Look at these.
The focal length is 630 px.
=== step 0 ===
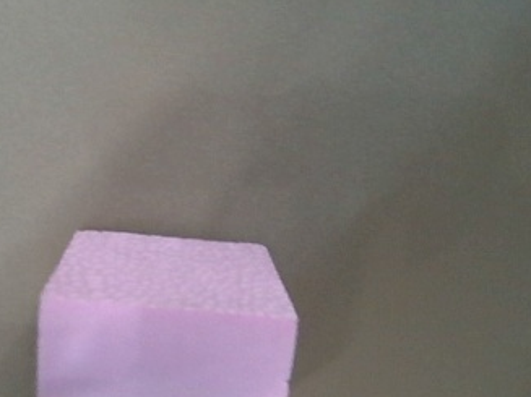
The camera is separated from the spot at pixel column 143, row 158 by 0.194 meters.
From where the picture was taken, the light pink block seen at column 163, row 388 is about 0.143 meters away.
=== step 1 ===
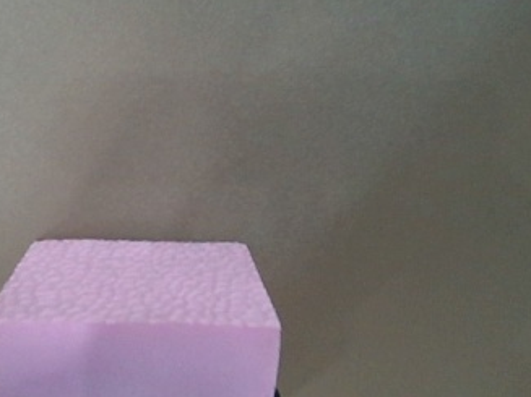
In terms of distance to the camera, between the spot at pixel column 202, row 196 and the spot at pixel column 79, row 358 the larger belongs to the spot at pixel column 202, row 196.
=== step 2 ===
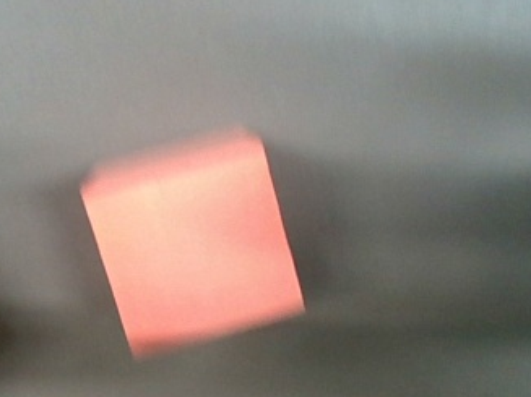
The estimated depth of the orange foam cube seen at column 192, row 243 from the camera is 0.208 meters.
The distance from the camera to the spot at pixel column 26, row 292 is 0.260 meters.
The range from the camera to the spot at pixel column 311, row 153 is 0.268 meters.
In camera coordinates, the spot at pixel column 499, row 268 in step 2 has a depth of 0.293 meters.
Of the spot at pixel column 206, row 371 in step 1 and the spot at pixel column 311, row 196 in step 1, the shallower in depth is the spot at pixel column 206, row 371 in step 1.
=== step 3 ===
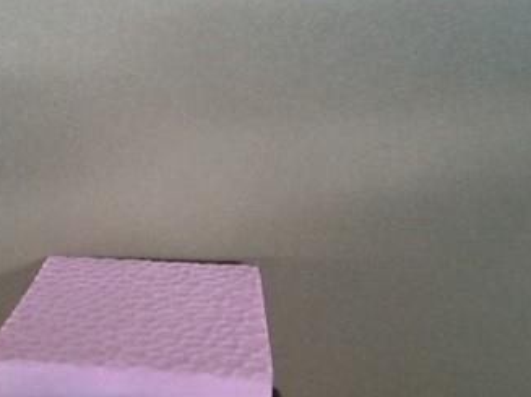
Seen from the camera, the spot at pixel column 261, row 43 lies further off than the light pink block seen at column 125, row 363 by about 0.038 meters.
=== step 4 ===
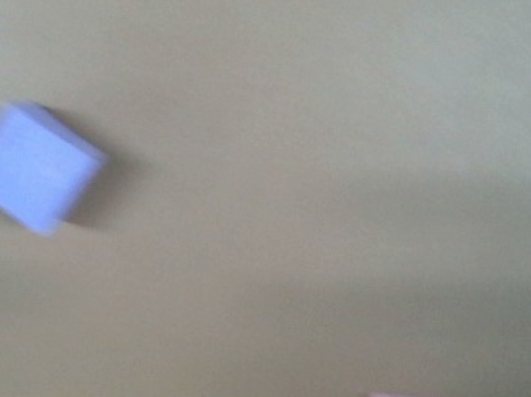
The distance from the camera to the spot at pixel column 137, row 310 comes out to 0.453 meters.
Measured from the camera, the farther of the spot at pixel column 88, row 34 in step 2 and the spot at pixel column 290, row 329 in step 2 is the spot at pixel column 290, row 329 in step 2.
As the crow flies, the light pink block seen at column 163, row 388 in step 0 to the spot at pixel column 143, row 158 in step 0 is 0.078 meters.
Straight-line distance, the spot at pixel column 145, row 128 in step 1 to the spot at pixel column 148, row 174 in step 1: 0.013 meters.
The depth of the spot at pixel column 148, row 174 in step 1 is 0.175 meters.
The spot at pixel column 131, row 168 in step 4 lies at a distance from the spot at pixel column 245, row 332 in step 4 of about 0.146 meters.
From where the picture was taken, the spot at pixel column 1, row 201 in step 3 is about 0.160 meters away.
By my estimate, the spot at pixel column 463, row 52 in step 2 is 0.270 meters from the camera.
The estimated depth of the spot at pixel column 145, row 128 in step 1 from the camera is 0.172 meters.
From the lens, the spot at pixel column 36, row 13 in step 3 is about 0.147 meters away.
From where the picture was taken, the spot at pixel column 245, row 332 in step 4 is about 0.466 meters away.
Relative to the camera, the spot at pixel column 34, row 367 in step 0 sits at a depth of 0.198 meters.
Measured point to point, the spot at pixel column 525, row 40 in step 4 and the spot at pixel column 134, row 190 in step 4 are 0.291 meters apart.
